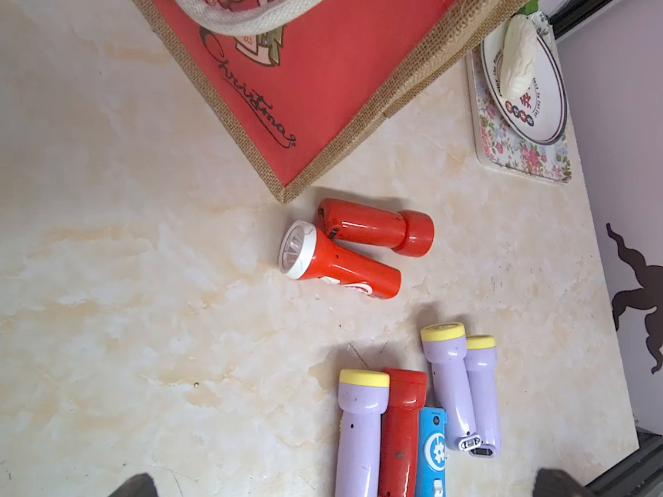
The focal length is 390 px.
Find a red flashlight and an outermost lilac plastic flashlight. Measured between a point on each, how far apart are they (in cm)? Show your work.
Red flashlight: pixel (347, 221), depth ≈ 36.8 cm
Outermost lilac plastic flashlight: pixel (363, 387), depth ≈ 34.0 cm
Gap in the image plane ≈ 13.9 cm
Depth gap = 36.8 - 34.0 = 2.8 cm
Straight-line distance = √(gap in the image plane² + depth gap²) = √(13.9² + 2.8²) = 14.2 cm
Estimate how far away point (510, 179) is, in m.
0.577
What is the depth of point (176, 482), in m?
0.290
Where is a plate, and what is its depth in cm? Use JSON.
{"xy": [535, 116], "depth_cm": 62.2}
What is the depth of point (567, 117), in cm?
64.4
